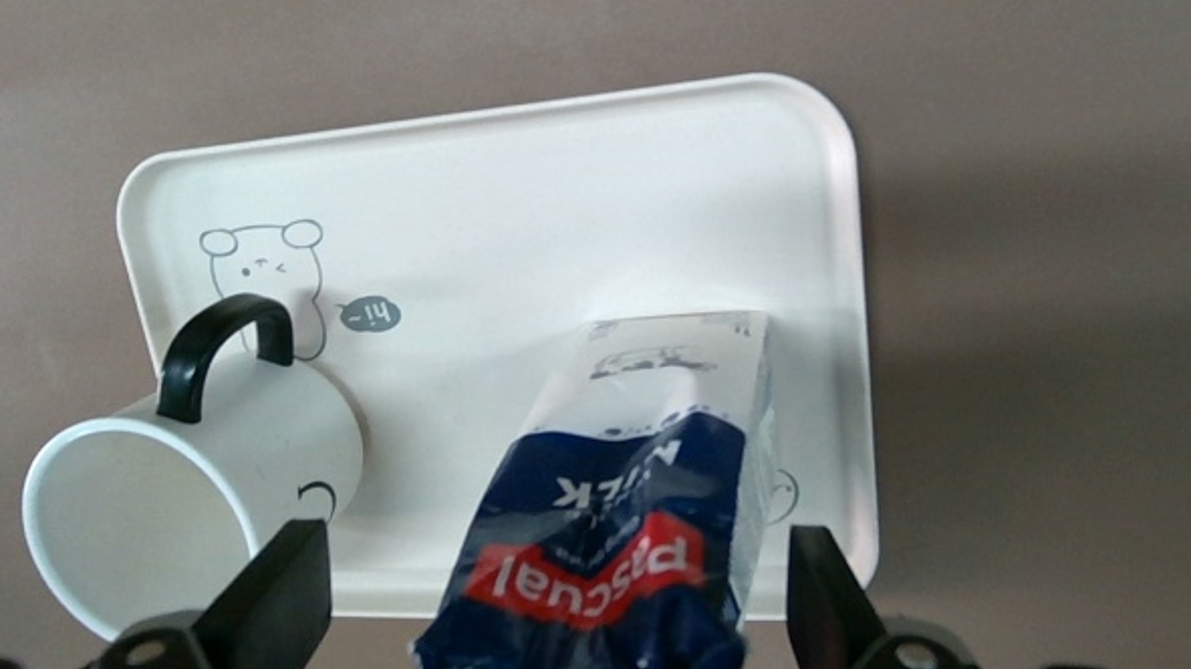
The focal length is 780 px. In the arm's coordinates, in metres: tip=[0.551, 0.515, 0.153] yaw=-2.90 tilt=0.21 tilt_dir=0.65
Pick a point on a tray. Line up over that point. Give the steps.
Tray: pixel (436, 252)
Going straight down, the gripper lands at: (566, 544)
Gap right in the image ≈ -0.093 m
Gap up in the image ≈ 0.031 m
Image right, in the arm's axes = (cos(yaw), sin(yaw)) = (cos(-2.90), sin(-2.90)) = (-0.971, -0.239)
Image up, in the arm's axes = (-sin(yaw), cos(yaw)) = (0.239, -0.971)
Move = gap right · image right + gap up · image up = -0.093 · (-0.971, -0.239) + 0.031 · (0.239, -0.971) = (0.098, -0.008) m
Goal = tip + move = (0.551, 0.515) + (0.098, -0.008) = (0.649, 0.507) m
Distance to move = √(0.098² + (-0.008)²) = 0.098 m
Lined up before moving (within 0.02 m)? 0.098 ≥ 0.02, so no
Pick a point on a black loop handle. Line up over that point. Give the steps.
Black loop handle: pixel (190, 357)
Going straight down, the gripper lands at: (566, 544)
Gap right in the image ≈ -0.156 m
Gap up in the image ≈ 0.006 m
Image right, in the arm's axes = (cos(yaw), sin(yaw)) = (cos(-2.90), sin(-2.90)) = (-0.971, -0.239)
Image up, in the arm's axes = (-sin(yaw), cos(yaw)) = (0.239, -0.971)
Move = gap right · image right + gap up · image up = -0.156 · (-0.971, -0.239) + 0.006 · (0.239, -0.971) = (0.153, 0.031) m
Goal = tip + move = (0.551, 0.515) + (0.153, 0.031) = (0.704, 0.546) m
Distance to move = √(0.153² + 0.031²) = 0.156 m
Lined up before moving (within 0.02 m)? 0.156 ≥ 0.02, so no
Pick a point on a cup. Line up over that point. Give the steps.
Cup: pixel (150, 500)
Going straight down, the gripper lands at: (566, 544)
Gap right in the image ≈ -0.211 m
Gap up in the image ≈ -0.071 m (as if seen from straight overhead; perspective puts the point's pixel above the landing spot)
Image right, in the arm's axes = (cos(yaw), sin(yaw)) = (cos(-2.90), sin(-2.90)) = (-0.971, -0.239)
Image up, in the arm's axes = (-sin(yaw), cos(yaw)) = (0.239, -0.971)
Move = gap right · image right + gap up · image up = -0.211 · (-0.971, -0.239) + (-0.071) · (0.239, -0.971) = (0.188, 0.119) m
Goal = tip + move = (0.551, 0.515) + (0.188, 0.119) = (0.739, 0.634) m
Distance to move = √(0.188² + 0.119²) = 0.222 m
Lined up before moving (within 0.02 m)? 0.222 ≥ 0.02, so no
